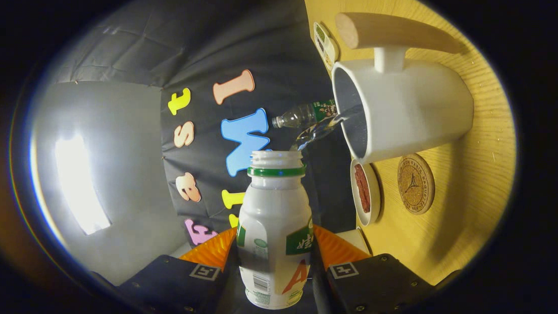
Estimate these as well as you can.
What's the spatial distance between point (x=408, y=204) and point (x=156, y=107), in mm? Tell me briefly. Roughly 1667 mm.
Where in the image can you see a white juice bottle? (x=275, y=228)
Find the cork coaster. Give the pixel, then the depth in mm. (x=415, y=184), 132 mm
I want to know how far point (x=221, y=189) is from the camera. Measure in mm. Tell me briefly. Approximately 951 mm.
